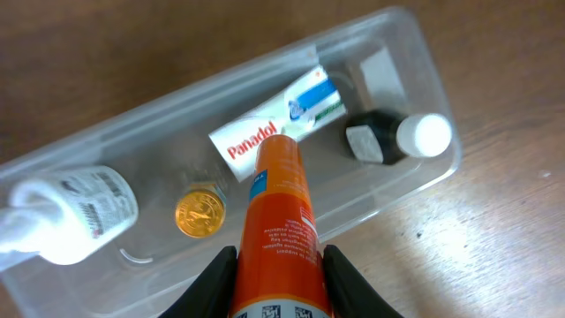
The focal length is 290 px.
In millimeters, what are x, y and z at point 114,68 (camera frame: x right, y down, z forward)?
(-162, -87, 272)

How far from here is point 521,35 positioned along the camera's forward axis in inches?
12.93

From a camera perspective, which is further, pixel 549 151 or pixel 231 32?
pixel 549 151

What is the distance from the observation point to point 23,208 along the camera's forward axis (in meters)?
0.162

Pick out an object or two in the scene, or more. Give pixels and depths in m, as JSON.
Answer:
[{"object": "white bottle", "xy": [76, 216], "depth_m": 0.185}, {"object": "container", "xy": [415, 35], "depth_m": 0.311}, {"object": "orange bottle", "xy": [278, 212], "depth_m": 0.095}]

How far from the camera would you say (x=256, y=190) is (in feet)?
0.373

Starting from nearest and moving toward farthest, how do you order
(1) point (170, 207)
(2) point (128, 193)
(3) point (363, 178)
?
(2) point (128, 193) → (1) point (170, 207) → (3) point (363, 178)

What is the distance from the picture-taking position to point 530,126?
1.101 feet

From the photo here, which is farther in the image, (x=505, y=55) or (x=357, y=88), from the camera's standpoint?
(x=505, y=55)

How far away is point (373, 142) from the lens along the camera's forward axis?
0.792ft

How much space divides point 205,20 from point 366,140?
0.195m

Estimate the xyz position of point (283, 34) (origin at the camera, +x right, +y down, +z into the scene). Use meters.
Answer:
(0.001, -0.127, 0.292)

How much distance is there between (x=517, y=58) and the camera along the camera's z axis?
1.080 feet

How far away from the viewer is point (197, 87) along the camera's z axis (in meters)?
0.283

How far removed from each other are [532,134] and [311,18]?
11.60 inches

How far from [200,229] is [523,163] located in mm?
370

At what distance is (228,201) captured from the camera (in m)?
0.291

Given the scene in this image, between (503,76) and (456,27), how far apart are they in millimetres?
80
